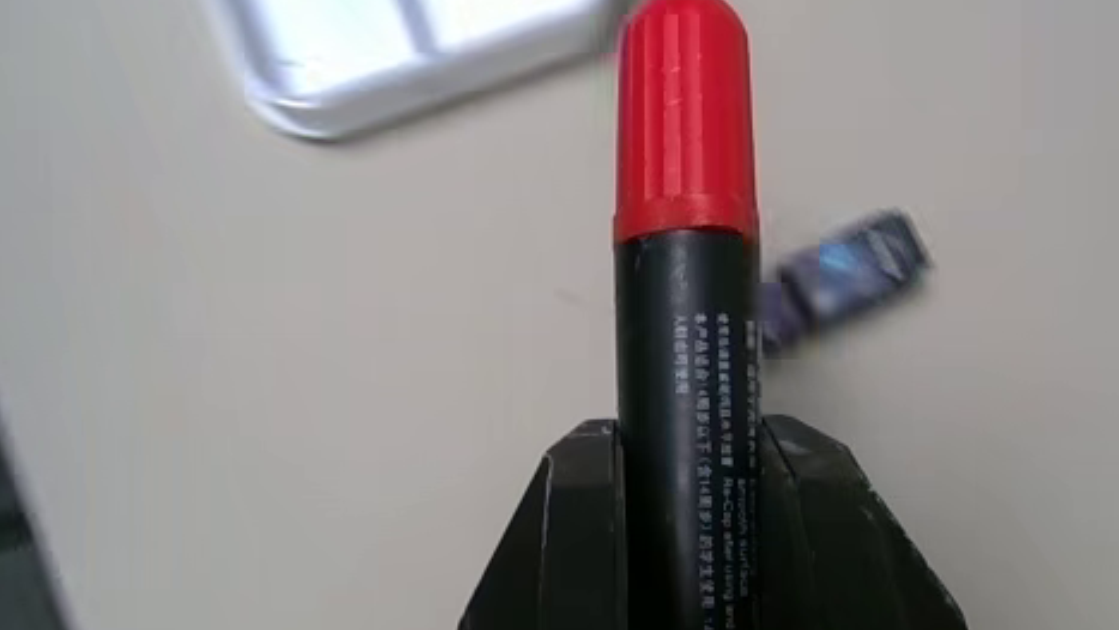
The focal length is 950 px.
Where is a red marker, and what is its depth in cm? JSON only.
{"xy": [688, 259], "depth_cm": 10.9}
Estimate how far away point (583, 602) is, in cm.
8.6
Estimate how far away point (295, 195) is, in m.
0.209
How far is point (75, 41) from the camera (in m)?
0.212
